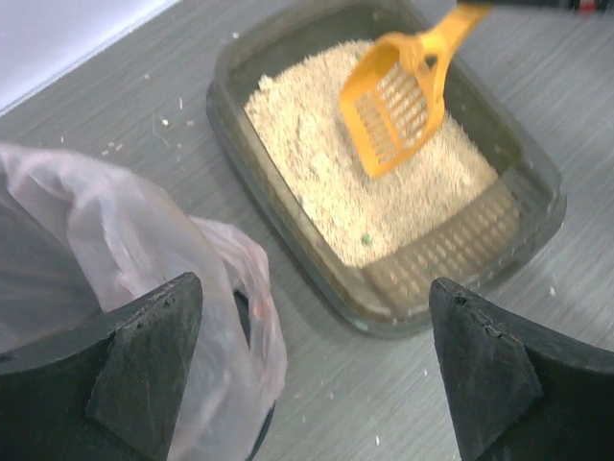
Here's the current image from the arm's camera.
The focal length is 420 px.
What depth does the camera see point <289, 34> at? Depth: 46.2 cm.
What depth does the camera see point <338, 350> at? Depth: 41.5 cm.
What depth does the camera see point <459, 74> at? Depth: 44.1 cm.
